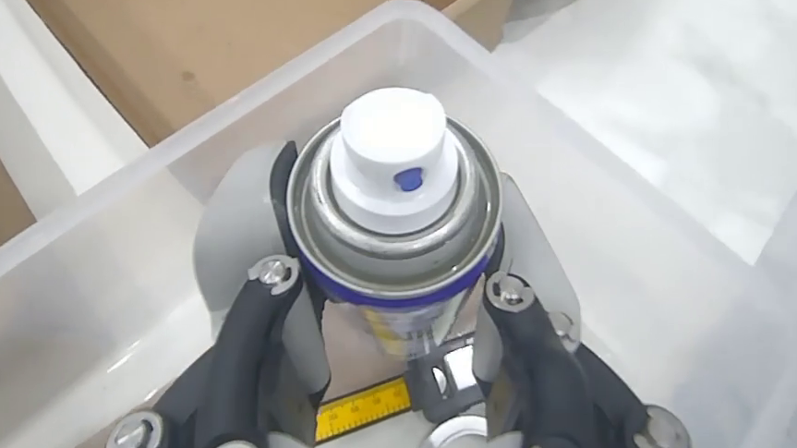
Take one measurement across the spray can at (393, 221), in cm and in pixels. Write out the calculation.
Physical size ~ 5.2 cm
Edge pixels: (326, 293), (475, 136)
Size in pixels = sqrt((475 - 326)**2 + (293 - 136)**2) = 216 px
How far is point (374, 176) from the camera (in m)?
0.086
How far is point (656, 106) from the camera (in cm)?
29.5
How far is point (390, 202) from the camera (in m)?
0.091
